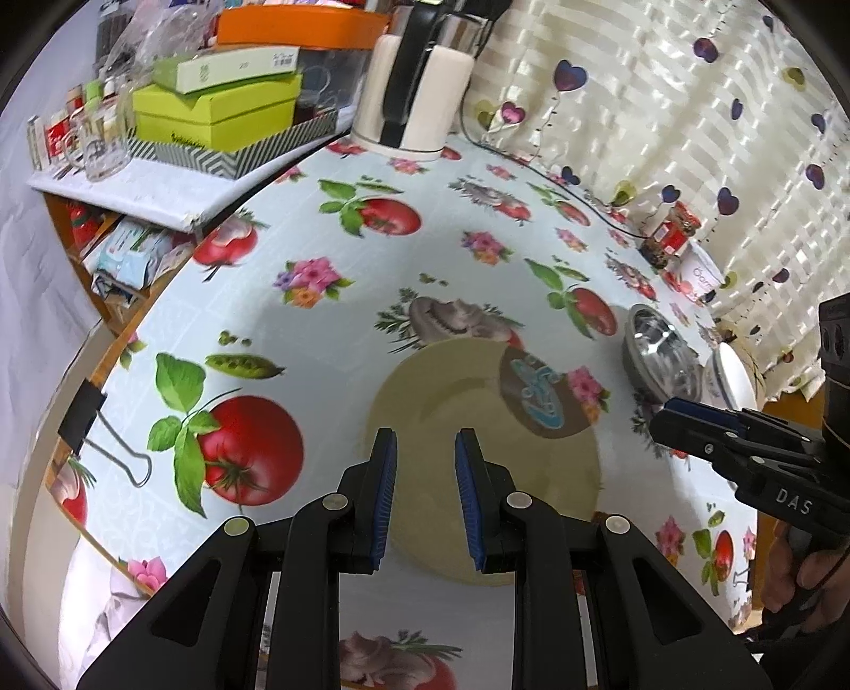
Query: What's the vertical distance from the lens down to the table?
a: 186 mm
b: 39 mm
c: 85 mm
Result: a: 186 mm
